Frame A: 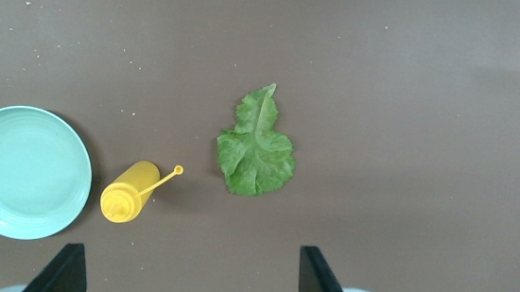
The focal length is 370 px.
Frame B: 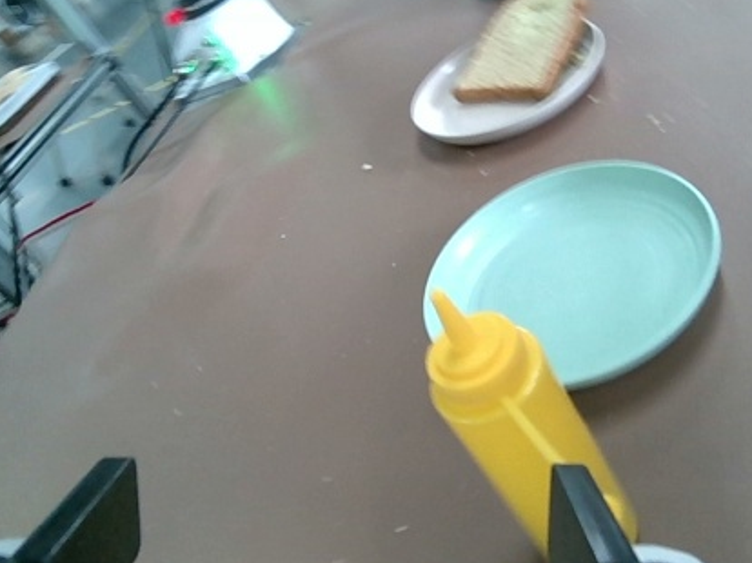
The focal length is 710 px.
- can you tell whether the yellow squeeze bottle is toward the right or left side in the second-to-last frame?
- left
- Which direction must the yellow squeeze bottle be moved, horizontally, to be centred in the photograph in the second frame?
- left
